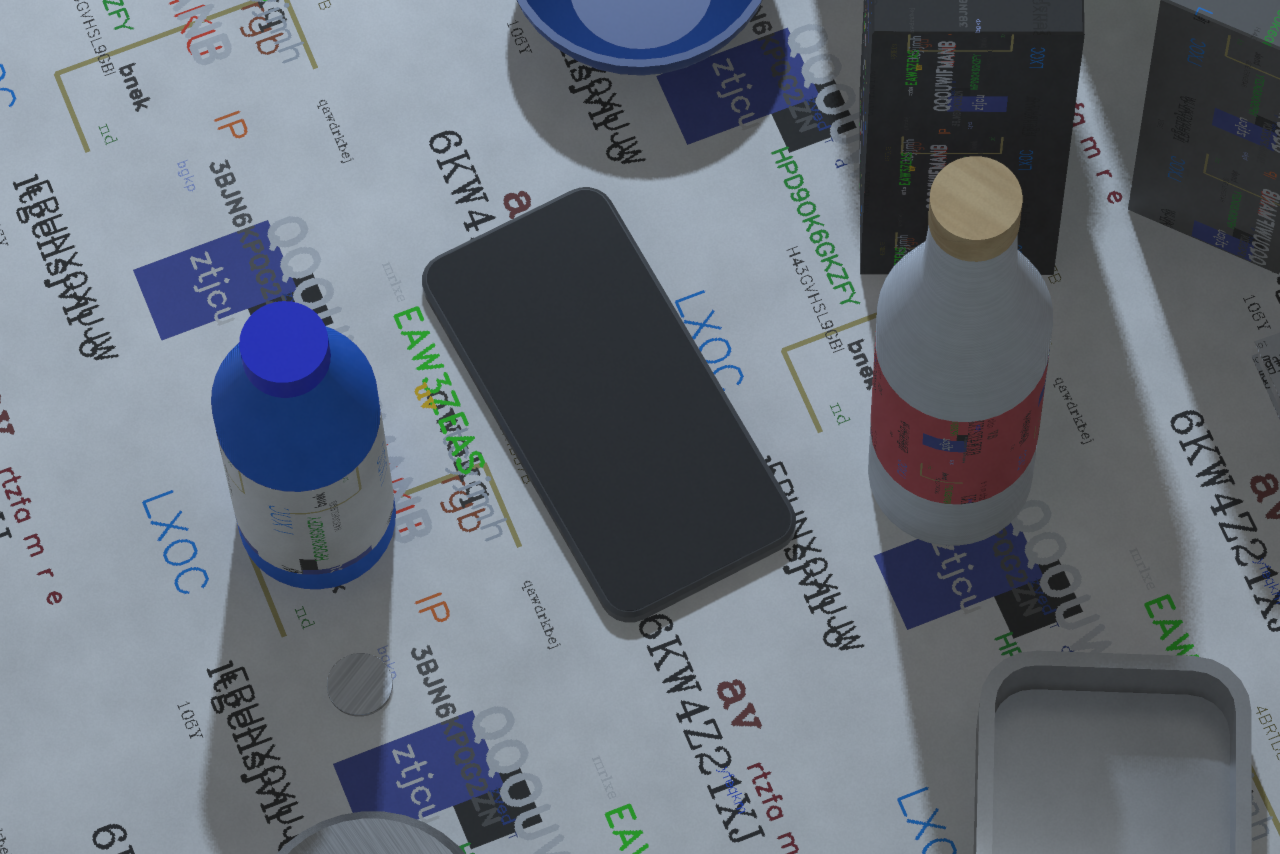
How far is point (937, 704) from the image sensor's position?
1.94 metres

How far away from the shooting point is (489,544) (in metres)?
1.97

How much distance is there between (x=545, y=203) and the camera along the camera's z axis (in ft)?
6.61

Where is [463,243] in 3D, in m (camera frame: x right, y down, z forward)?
(-0.065, -0.068, 2.010)

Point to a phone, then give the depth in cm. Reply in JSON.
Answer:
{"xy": [608, 404], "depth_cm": 198.2}

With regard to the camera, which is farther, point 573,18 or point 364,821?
point 573,18

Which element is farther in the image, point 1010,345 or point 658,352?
point 658,352

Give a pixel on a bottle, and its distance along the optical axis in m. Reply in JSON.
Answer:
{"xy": [960, 365], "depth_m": 1.830}

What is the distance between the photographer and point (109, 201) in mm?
2026

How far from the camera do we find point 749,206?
202.1cm

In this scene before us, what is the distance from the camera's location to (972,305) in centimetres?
180.6

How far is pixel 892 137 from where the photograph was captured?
74.89 inches

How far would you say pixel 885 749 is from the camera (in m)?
1.94

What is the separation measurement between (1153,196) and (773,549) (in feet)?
0.64

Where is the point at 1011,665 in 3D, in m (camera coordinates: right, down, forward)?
(0.131, 0.084, 1.920)

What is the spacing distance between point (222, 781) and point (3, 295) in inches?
8.22

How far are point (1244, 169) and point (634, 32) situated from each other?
0.25 metres

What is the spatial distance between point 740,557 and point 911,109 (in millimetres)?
184
